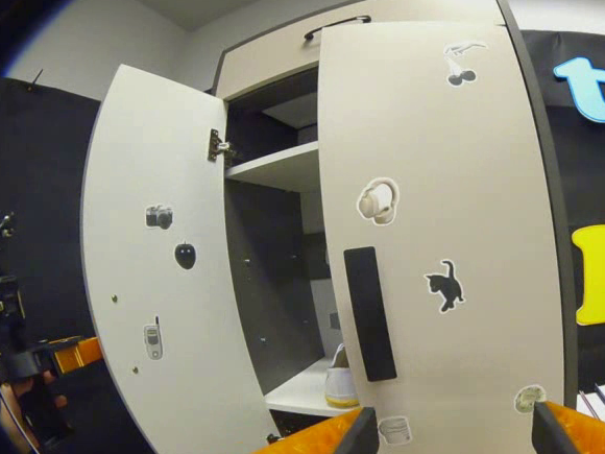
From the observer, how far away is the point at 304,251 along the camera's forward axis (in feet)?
2.61

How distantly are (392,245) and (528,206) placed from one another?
0.17 m

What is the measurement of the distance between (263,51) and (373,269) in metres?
0.49

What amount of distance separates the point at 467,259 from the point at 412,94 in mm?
236

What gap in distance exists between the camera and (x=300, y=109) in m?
0.69

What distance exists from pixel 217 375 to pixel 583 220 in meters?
0.94

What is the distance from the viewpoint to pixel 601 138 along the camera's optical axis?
628 millimetres

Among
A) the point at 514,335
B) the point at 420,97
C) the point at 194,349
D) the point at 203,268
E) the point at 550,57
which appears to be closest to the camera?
the point at 514,335

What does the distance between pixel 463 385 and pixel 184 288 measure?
0.40m

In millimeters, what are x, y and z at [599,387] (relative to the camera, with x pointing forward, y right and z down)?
(384, 547, 368)

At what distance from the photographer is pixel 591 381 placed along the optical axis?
59.6cm

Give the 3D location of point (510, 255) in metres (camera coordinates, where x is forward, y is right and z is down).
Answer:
(0.312, 0.226, 0.033)

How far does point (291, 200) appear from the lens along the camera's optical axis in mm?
785

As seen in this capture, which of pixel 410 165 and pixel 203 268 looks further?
pixel 203 268

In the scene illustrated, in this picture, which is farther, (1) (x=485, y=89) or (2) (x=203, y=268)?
(2) (x=203, y=268)

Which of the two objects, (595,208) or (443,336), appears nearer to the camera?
(443,336)

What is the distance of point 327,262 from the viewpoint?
776 millimetres

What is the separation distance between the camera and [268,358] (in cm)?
59.1

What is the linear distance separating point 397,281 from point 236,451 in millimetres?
403

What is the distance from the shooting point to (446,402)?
0.32 m

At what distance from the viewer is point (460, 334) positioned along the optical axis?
32.2 centimetres

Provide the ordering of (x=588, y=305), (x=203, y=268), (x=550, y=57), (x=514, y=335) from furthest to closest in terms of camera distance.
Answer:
(x=550, y=57) → (x=588, y=305) → (x=203, y=268) → (x=514, y=335)

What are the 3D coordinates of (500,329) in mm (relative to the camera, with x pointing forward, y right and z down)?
(307, 215, 132)
